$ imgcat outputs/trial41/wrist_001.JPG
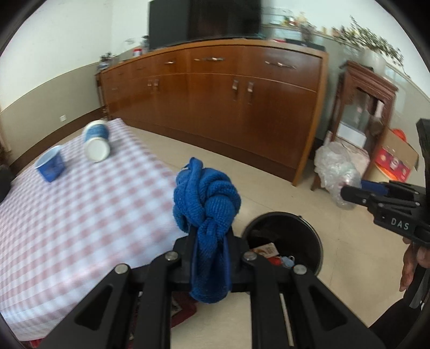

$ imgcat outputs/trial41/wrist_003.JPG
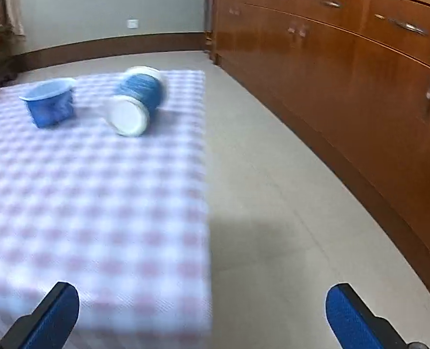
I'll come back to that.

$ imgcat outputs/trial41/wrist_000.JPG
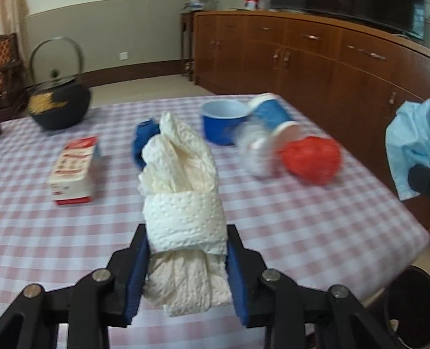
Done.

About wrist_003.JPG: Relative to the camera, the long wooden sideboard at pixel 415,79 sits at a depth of 0.669 m.
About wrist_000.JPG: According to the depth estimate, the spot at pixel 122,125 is 0.421 m from the camera.
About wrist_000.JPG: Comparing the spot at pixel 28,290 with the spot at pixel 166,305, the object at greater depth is the spot at pixel 166,305.
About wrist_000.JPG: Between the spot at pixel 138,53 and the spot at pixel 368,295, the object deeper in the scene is the spot at pixel 138,53.
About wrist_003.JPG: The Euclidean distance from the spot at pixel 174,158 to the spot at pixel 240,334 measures 0.472 m.
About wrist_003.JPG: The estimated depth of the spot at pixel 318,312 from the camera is 0.641 m.
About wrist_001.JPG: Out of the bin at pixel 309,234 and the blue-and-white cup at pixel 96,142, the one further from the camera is the bin.
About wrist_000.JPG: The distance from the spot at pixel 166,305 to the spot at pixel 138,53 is 2.721 m.
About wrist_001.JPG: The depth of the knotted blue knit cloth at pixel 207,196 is 0.105 m.
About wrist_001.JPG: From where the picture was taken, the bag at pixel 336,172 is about 0.157 m away.
